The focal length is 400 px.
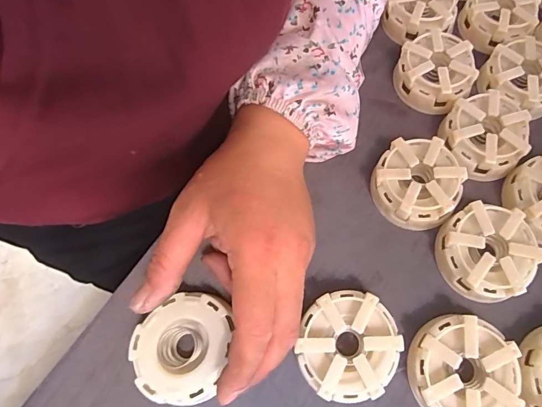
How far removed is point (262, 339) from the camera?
0.224 meters

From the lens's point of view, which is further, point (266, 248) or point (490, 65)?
point (490, 65)

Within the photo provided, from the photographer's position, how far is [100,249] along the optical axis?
41.2cm

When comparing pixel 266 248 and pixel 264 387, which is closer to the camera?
pixel 266 248

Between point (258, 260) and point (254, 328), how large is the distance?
0.036 m

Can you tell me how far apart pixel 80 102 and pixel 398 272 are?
22.3 cm

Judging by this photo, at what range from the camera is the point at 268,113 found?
0.259 m

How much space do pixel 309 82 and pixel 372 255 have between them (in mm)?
131

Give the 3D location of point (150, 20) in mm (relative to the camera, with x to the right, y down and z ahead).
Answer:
(-60, -96, 212)

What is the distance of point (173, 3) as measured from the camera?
0.211 m

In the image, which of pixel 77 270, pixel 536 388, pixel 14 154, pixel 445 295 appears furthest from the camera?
pixel 77 270

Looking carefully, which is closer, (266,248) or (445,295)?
(266,248)

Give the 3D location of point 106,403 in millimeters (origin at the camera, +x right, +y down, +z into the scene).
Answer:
(-99, 124, 278)

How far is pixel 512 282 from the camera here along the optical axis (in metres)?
0.235

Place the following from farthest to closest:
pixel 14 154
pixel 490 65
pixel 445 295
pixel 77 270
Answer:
pixel 77 270, pixel 490 65, pixel 445 295, pixel 14 154

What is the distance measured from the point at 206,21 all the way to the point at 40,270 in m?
1.041

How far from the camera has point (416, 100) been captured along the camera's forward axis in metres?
0.309

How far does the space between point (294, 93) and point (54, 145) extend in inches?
5.38

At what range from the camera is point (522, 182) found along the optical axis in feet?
0.868

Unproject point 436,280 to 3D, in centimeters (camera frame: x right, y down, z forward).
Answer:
(12.1, 5.5, 27.4)

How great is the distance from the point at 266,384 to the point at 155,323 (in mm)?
81

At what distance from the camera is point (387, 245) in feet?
0.938

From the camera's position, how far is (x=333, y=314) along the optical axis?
0.249 metres
